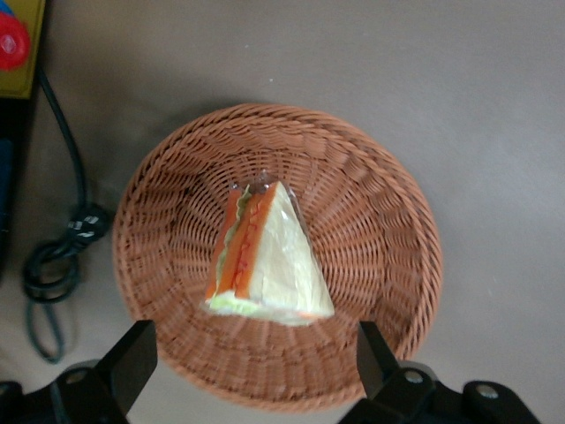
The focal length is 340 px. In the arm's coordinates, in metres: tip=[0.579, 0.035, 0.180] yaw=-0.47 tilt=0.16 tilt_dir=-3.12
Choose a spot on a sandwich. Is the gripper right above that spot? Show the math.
Sandwich: at (266, 274)
Spot straight below the gripper: (287, 251)
Offset right in the picture ≈ -0.010 m
Offset up in the picture ≈ -0.004 m
Picture right, in the arm's axes = (cos(yaw), sin(yaw)) = (cos(-0.47), sin(-0.47)) = (0.892, -0.453)
Picture up, in the arm's axes = (-sin(yaw), cos(yaw)) = (0.453, 0.892)
Move = offset right × picture right + offset up × picture up = -0.010 × (0.892, -0.453) + (-0.004) × (0.453, 0.892) = (-0.011, 0.001) m
New position = tip + move = (0.579, 0.035) + (-0.011, 0.001) = (0.568, 0.036) m
Length of the move = √((-0.011)² + 0.001²) = 0.011 m
Lined up (within 0.02 m)? 0.011 < 0.02, so yes
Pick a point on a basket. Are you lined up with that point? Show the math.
Basket: at (365, 211)
Spot straight below the gripper: (287, 251)
Offset right in the picture ≈ 0.065 m
Offset up in the picture ≈ 0.018 m
Picture right, in the arm's axes = (cos(yaw), sin(yaw)) = (cos(-0.47), sin(-0.47)) = (0.892, -0.453)
Picture up, in the arm's axes = (-sin(yaw), cos(yaw)) = (0.453, 0.892)
Move = offset right × picture right + offset up × picture up = 0.065 × (0.892, -0.453) + 0.018 × (0.453, 0.892) = (0.066, -0.013) m
New position = tip + move = (0.579, 0.035) + (0.066, -0.013) = (0.645, 0.022) m
Length of the move = √(0.066² + (-0.013)²) = 0.067 m
Lined up (within 0.02 m)? 0.067 ≥ 0.02, so no
